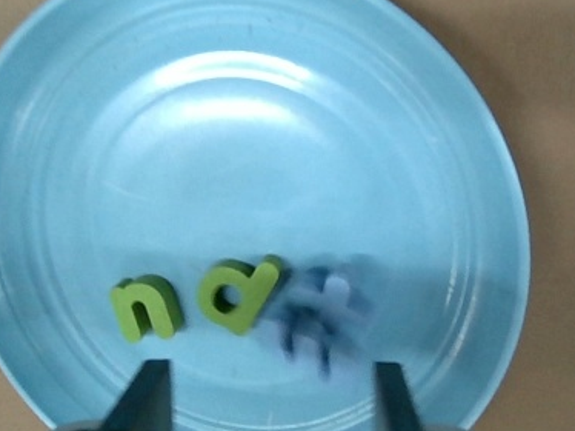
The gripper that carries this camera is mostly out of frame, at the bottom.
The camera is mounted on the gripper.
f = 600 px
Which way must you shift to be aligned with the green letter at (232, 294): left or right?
left
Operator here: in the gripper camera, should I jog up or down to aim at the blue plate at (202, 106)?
up
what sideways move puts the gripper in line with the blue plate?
1 inch left
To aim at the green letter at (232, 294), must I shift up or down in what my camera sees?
up
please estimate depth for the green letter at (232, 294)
about 9 inches
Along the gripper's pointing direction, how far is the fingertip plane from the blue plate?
about 2 inches
